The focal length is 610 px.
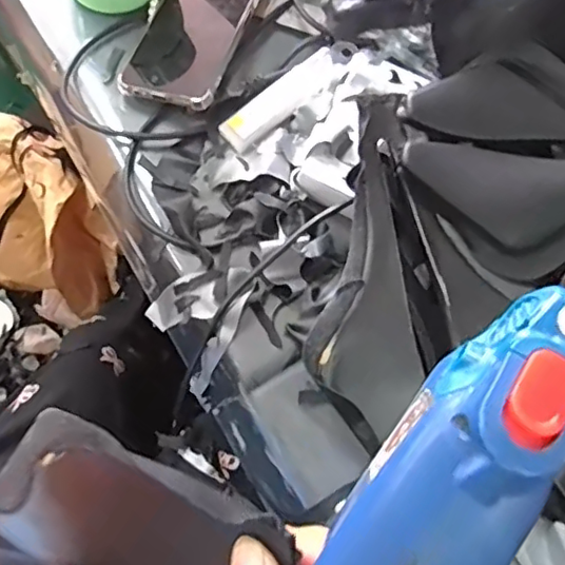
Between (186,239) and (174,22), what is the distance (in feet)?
0.826

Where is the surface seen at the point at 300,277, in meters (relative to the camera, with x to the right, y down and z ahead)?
(0.011, -0.005, 0.420)

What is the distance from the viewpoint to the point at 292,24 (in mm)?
488

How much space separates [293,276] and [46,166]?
646mm

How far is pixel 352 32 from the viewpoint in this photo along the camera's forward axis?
46.4cm

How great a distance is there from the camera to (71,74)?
45.2 centimetres

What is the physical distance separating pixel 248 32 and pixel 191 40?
0.326 ft

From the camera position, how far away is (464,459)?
0.170 meters

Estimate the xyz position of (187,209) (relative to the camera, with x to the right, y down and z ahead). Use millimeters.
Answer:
(-69, -53, 421)

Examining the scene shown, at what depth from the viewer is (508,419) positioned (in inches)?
6.37

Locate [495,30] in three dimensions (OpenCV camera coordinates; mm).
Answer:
(148, -178, 423)

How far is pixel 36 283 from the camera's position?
1.149 meters

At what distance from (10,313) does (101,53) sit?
2.682 feet

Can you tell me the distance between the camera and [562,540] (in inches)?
15.24

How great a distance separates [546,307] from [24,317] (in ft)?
3.700

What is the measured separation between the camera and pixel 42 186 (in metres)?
0.908

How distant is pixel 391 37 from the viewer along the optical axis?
1.510ft

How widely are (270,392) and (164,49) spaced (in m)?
0.345
